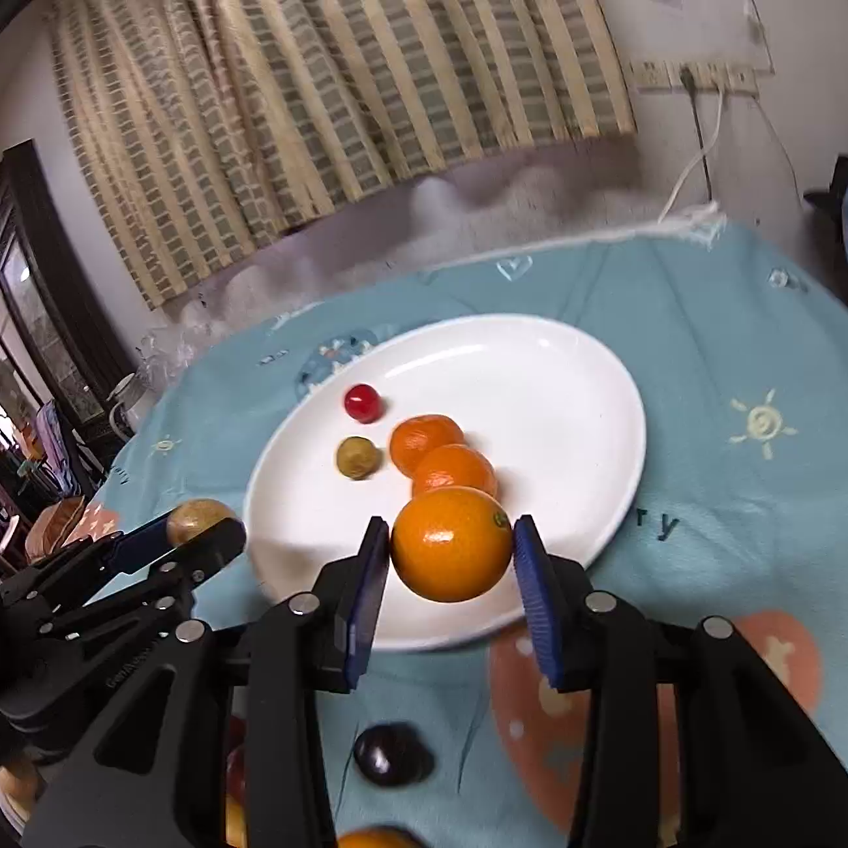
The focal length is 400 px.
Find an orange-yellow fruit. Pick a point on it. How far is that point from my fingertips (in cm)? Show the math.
Where the fingertips would meet: pixel (457, 536), depth ≈ 12.9 cm
Orange-yellow fruit: pixel (450, 463), depth ≈ 19.4 cm
Ahead = object depth − fingertip depth = 19.4 − 12.9 = 6.5 cm
Right of the fingertips ≈ -0.3 cm
Down from the fingertips ≈ -1.9 cm
Total distance = √(ahead² + right² + down²) = √(6.5² + (-0.3)² + (-1.9)²) = 6.8 cm
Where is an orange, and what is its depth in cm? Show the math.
Pixel: (450, 540)
Opposite edges: (391, 544), (511, 544)
Apparent size = 511 − 391 = 120 px
True size ≈ 3.5 cm
Distance from the camera = focal length × true size ÷ apparent size = 400 × 3.5 ÷ 120 = 11.7 cm
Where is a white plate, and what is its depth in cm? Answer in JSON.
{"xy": [537, 393], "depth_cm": 26.5}
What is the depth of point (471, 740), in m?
0.133
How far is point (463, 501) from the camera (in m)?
0.116
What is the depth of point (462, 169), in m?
0.792
